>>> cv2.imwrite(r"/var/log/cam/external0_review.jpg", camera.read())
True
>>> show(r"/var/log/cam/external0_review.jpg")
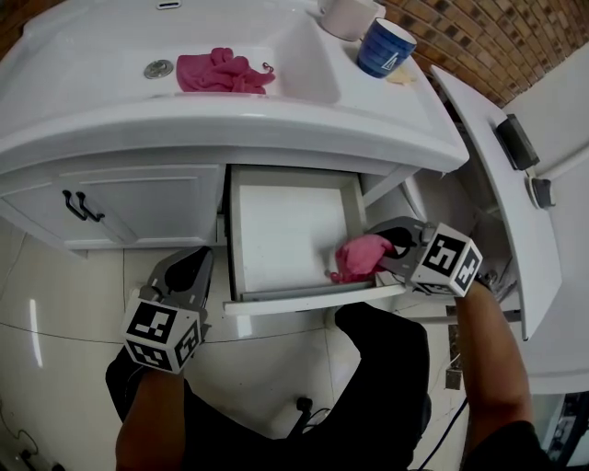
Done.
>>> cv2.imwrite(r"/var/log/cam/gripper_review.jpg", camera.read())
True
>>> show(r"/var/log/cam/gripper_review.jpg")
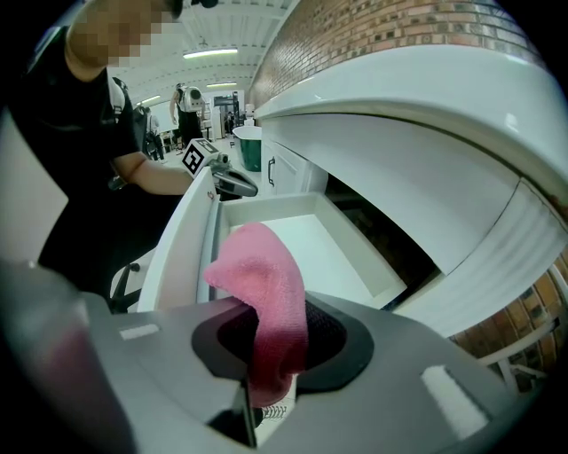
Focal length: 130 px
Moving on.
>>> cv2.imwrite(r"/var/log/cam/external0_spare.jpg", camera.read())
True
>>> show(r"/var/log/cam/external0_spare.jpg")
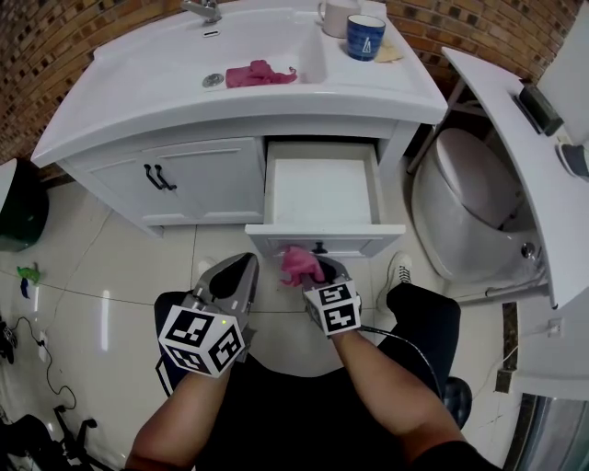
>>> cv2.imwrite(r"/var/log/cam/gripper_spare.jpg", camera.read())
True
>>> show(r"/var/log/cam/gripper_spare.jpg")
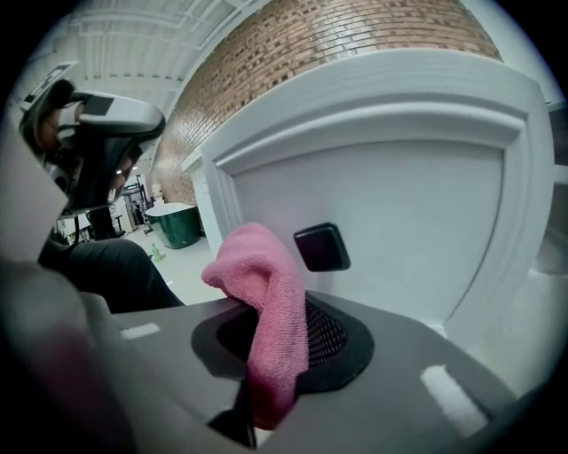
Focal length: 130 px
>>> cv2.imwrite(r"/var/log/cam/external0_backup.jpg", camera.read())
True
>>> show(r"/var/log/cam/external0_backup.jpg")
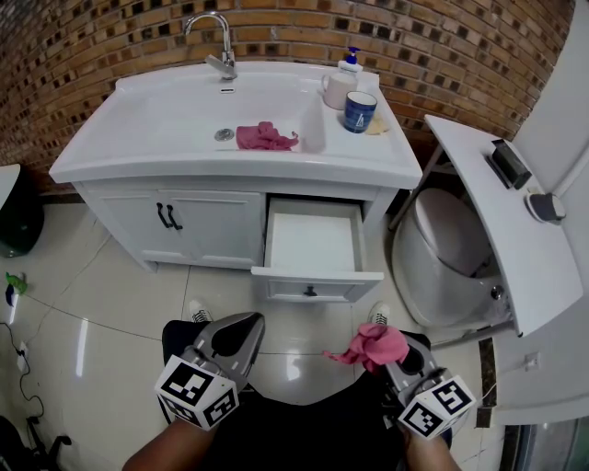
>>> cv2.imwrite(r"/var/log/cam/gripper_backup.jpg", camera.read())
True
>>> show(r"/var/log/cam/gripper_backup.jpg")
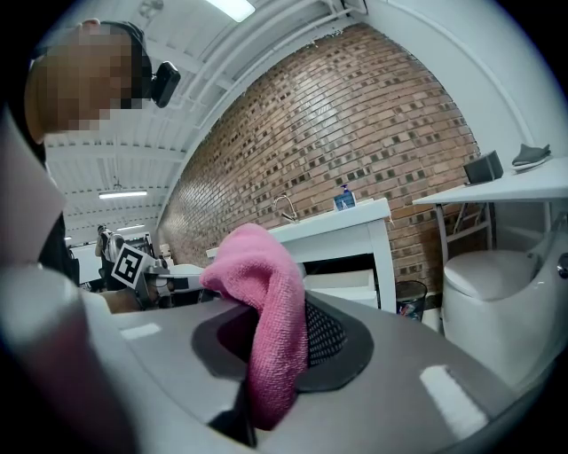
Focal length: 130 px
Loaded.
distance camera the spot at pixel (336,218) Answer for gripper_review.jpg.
The camera is 25.3 centimetres from the spot at pixel (336,218).
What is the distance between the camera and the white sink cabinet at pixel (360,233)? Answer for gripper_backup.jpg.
It's roughly 37.3 centimetres from the lens.
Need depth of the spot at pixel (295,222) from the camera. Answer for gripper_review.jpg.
I'd say 31.1 centimetres.
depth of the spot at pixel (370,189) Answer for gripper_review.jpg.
Somewhere near 13.6 centimetres.
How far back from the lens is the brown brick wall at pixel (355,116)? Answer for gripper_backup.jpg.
Roughly 67.0 centimetres from the viewpoint.
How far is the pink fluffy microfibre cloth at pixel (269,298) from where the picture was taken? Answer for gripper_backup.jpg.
Somewhere near 7.7 centimetres.
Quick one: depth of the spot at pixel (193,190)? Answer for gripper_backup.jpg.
Approximately 199.6 centimetres.
